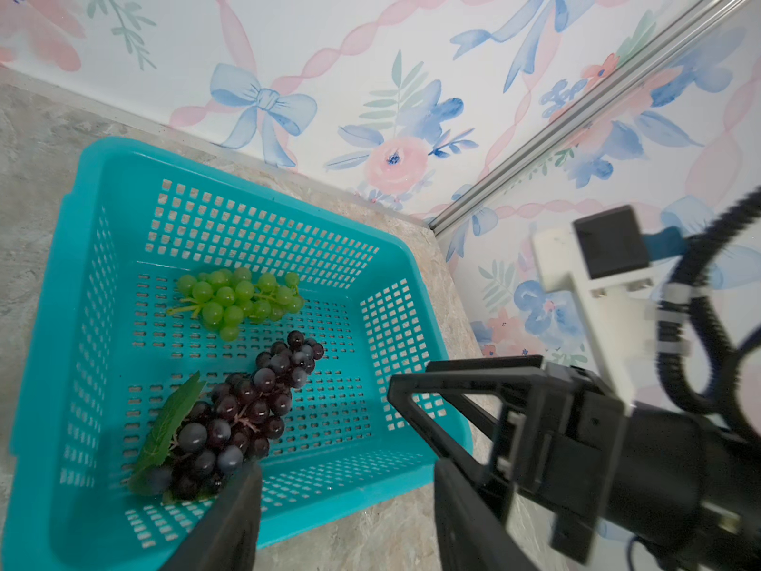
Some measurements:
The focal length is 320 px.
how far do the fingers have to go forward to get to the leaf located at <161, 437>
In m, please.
0.097 m
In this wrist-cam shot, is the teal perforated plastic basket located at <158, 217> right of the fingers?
no
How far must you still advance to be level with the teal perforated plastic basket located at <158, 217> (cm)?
21.5 cm
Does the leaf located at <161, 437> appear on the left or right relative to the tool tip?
left
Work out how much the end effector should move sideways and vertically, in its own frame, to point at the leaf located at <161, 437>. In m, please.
0.134 m left, 0.101 m down
